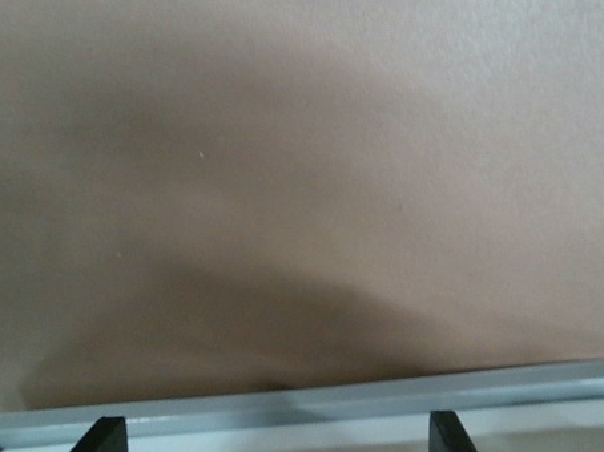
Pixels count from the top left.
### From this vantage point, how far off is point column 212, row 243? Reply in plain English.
I'd estimate 18.2 cm.

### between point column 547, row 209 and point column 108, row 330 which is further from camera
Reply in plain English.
Point column 108, row 330 is the more distant one.

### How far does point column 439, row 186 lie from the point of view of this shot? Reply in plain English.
The camera is 16.9 cm from point column 439, row 186.

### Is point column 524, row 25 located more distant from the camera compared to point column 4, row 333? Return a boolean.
False

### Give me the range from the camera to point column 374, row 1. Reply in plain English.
I'd say 15.0 cm.

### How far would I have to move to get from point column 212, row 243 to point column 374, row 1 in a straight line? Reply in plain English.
Somewhere around 9.5 cm.

